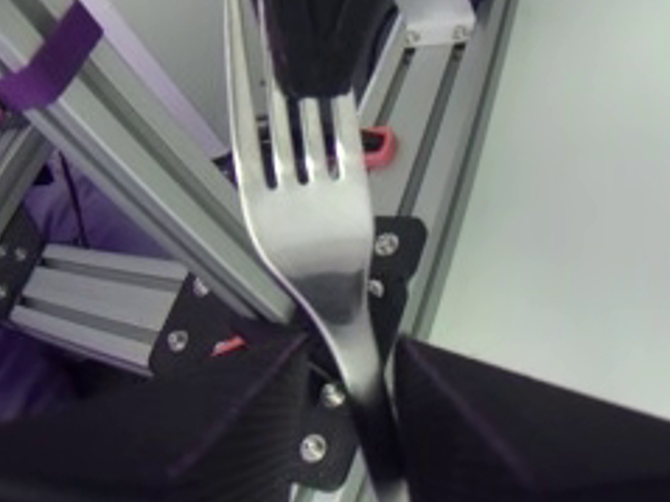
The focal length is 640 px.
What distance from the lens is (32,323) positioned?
0.490m

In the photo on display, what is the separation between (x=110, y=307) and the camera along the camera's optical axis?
1.473ft

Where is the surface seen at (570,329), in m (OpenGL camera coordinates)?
(0.127, -0.045, -0.329)

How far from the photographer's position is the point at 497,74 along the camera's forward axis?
447 millimetres

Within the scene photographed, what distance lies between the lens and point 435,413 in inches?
3.08

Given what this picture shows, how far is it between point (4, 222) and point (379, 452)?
0.582 metres

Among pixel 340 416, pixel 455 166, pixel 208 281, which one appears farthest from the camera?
pixel 455 166

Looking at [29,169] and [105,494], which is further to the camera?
[29,169]

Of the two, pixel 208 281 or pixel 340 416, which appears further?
pixel 340 416

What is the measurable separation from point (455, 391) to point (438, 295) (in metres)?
0.304

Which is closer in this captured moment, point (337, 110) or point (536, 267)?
point (337, 110)

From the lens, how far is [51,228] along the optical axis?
2.098ft

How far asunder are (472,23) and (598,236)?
0.618ft

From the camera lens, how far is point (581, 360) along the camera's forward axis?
1.039 ft

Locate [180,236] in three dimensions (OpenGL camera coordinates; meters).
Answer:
(-0.061, 0.005, -0.246)

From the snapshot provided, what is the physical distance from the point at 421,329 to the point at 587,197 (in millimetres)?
129

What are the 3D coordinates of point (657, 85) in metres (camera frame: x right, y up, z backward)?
(0.220, 0.109, -0.384)

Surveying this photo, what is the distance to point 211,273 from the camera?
26.8cm

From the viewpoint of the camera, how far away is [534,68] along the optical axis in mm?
445

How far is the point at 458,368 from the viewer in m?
0.083

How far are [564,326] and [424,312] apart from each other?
0.263ft

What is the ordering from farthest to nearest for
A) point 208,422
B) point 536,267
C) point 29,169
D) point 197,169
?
point 29,169 → point 536,267 → point 197,169 → point 208,422

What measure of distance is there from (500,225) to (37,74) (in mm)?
289
